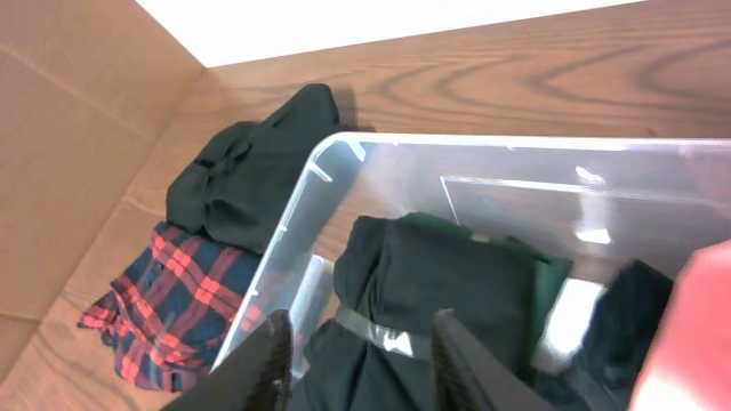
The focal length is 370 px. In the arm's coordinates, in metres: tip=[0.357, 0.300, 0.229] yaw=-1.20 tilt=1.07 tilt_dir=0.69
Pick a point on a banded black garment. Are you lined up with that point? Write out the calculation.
Banded black garment: at (423, 287)
Spot straight below the gripper: (523, 403)
Offset right in the picture ≈ -0.033 m
Offset up in the picture ≈ 0.062 m
Picture right, in the arm's axes = (cos(yaw), sin(yaw)) = (cos(-1.20), sin(-1.20)) = (0.362, -0.932)
Picture up, in the arm's axes = (-sin(yaw), cos(yaw)) = (0.932, 0.362)
Move = offset right × picture right + offset up × picture up = -0.033 × (0.362, -0.932) + 0.062 × (0.932, 0.362) = (0.046, 0.053) m
Target = tip + move = (0.357, 0.300) + (0.046, 0.053) = (0.403, 0.353) m
Length of the move = √(0.046² + 0.053²) = 0.070 m
Lined up (within 0.02 m)? 0.070 ≥ 0.02, so no
